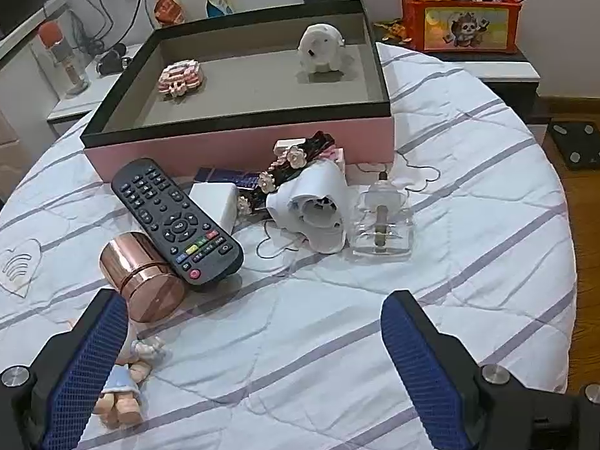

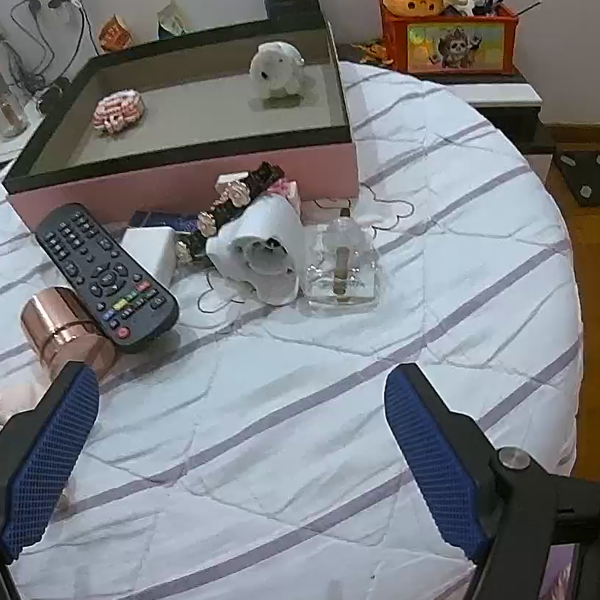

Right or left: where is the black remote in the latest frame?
Left.
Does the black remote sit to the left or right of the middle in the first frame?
Left.
